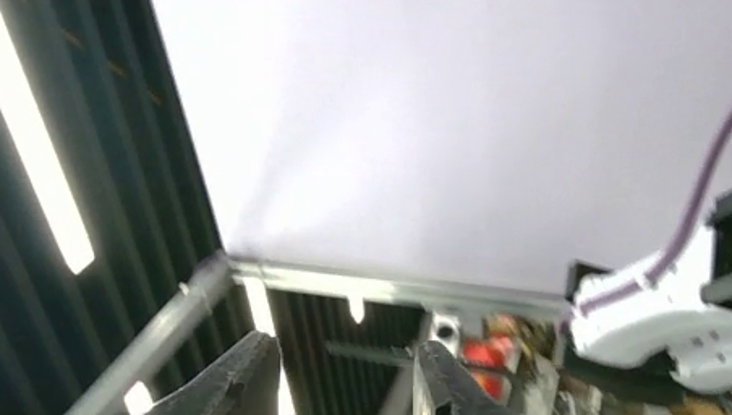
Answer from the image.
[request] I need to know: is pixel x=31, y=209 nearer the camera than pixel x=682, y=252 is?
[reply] nope
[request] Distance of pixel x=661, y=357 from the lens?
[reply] 53.3 centimeters
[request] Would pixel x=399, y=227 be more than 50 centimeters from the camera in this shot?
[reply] yep
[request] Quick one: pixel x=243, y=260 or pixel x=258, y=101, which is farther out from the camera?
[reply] pixel x=243, y=260
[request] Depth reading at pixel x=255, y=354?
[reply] 12.4 centimeters
